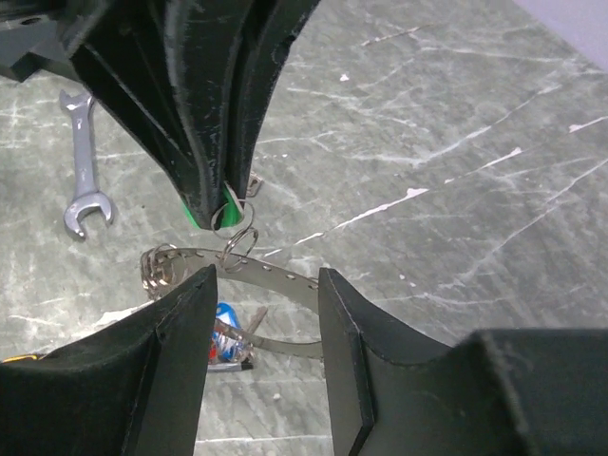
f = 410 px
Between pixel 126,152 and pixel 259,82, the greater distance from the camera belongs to pixel 126,152.
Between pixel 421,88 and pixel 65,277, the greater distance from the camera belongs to pixel 421,88.
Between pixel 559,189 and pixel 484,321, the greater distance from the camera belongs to pixel 559,189.
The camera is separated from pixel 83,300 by 356 mm.
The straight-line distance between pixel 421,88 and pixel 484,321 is 274 mm.
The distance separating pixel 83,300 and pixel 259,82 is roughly 316 mm.
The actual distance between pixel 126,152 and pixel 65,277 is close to 151 mm.
